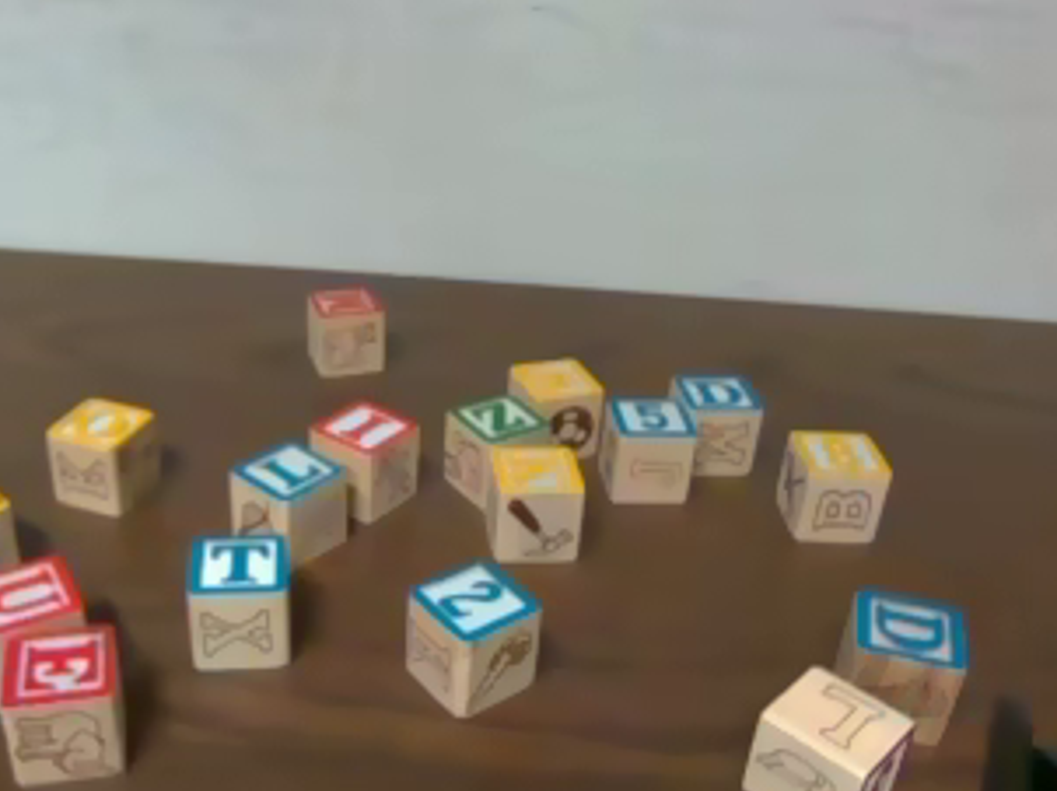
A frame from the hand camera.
> Which sits further from the lens, the red-faced cube near (365, 439) or the block near (474, 614)?
red-faced cube
> Does the block near (474, 614) surpass 9.3 cm in width? True or false?
false
